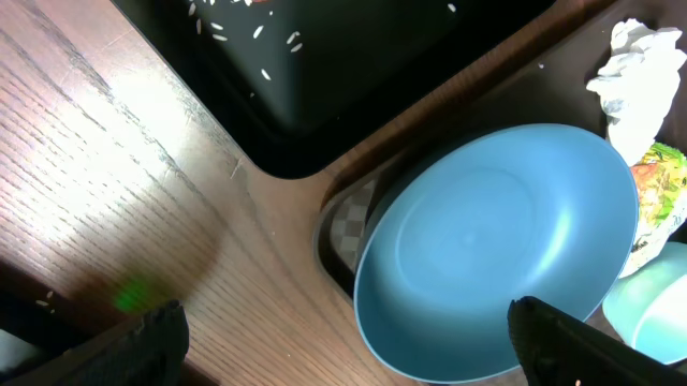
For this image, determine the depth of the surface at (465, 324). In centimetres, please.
About 29.0 centimetres
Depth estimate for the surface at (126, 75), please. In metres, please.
About 0.181 metres
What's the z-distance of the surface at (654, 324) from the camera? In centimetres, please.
About 31.6 centimetres
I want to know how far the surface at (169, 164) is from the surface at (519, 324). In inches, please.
About 7.7 inches
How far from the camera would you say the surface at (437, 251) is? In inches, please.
About 10.5 inches
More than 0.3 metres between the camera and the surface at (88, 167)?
No
